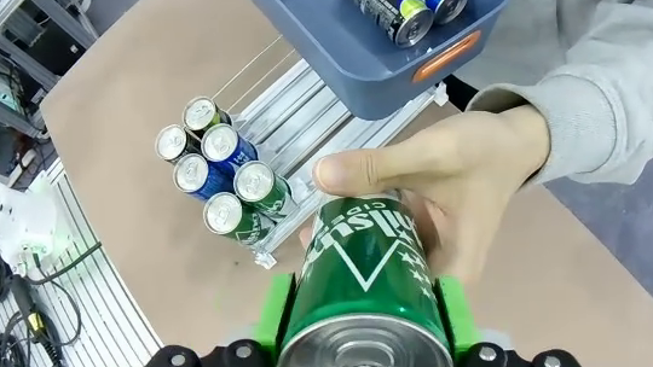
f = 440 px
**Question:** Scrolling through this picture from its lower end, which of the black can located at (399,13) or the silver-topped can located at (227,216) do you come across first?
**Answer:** the silver-topped can

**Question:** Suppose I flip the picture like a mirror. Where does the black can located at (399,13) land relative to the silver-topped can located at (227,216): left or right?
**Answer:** left

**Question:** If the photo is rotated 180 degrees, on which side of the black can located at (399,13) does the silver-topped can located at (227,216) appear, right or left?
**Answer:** right

